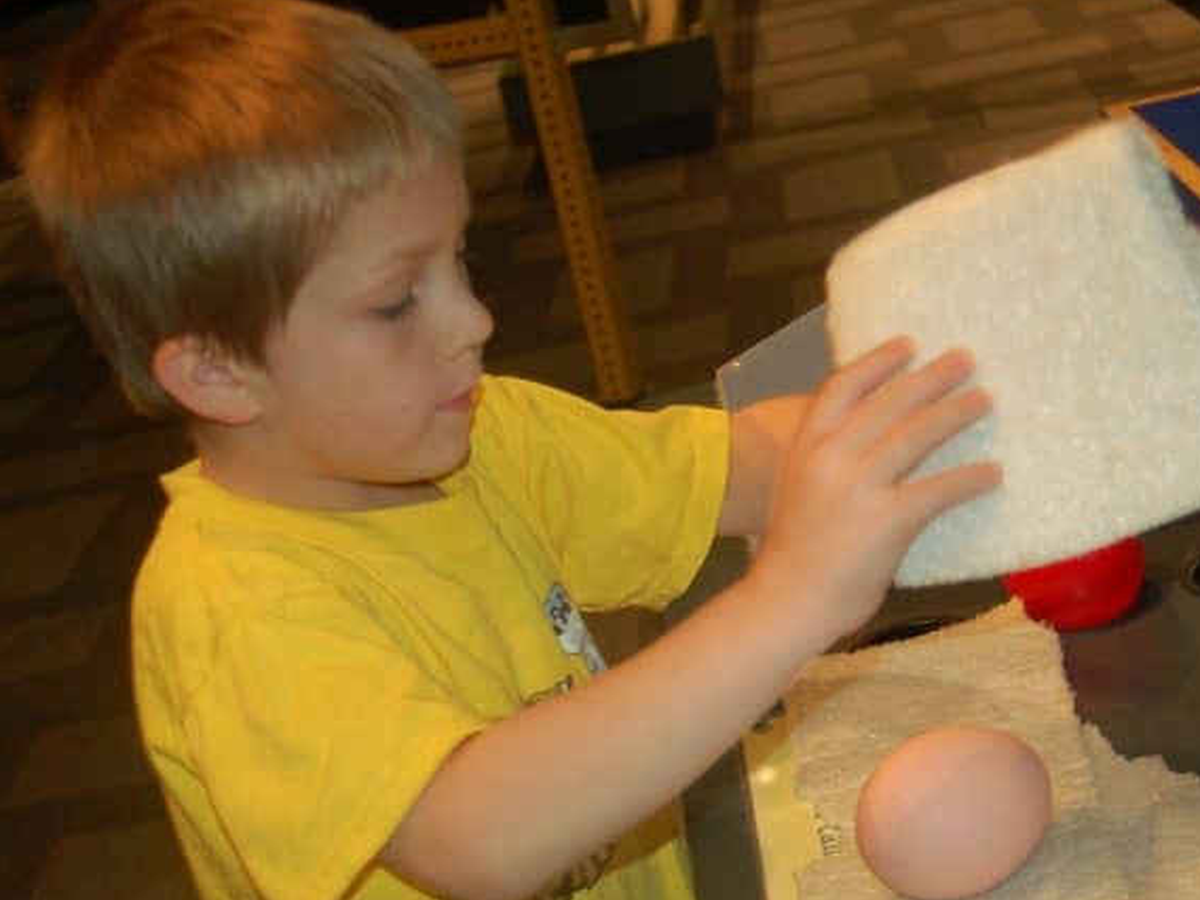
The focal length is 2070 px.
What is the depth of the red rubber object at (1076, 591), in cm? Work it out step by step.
Endpoints: (1009, 593), (1144, 552)
Actual size ≈ 6.6 cm
Size in the image = sqrt((1144 - 1009)^2 + (593 - 552)^2) = 141 px
Distance from the camera = focal length * actual size / size in the image = 2070 * 6.6 / 141 = 96.9 cm
